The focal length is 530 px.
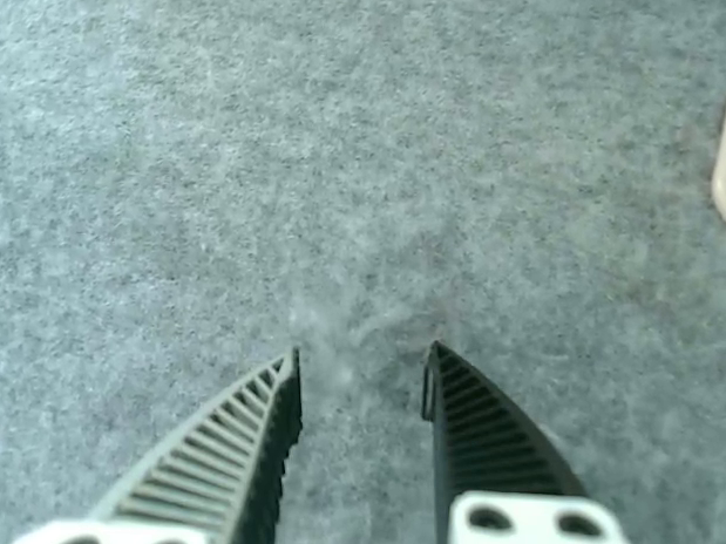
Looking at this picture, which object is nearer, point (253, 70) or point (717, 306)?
point (717, 306)

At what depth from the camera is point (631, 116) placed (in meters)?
0.195

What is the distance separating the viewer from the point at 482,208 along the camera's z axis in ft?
0.608

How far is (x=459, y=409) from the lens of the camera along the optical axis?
108 millimetres

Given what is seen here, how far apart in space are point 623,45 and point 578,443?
15.0cm

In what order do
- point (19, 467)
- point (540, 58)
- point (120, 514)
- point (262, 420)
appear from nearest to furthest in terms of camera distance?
point (120, 514) < point (262, 420) < point (19, 467) < point (540, 58)

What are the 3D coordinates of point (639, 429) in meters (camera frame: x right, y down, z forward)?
(0.083, 0.047, 0.160)

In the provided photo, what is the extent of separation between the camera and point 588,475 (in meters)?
0.157

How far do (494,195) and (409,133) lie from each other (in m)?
0.039

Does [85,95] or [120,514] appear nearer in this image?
[120,514]

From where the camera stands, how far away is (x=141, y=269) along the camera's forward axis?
18.4 cm

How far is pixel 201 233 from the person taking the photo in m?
0.187

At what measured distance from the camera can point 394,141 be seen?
0.642ft

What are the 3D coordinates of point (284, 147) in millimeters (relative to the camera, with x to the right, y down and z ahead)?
(-29, -47, 197)

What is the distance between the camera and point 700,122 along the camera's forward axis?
0.193 metres

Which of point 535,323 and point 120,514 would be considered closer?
point 120,514

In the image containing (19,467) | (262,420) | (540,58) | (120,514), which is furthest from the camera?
(540,58)

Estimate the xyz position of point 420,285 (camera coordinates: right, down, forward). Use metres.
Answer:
(0.019, 0.005, 0.177)

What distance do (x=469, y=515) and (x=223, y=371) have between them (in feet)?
0.375

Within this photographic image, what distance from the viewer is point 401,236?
7.22 inches

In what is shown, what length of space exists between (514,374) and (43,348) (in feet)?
0.508

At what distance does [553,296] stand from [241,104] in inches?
5.29

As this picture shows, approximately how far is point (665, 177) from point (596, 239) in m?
0.035
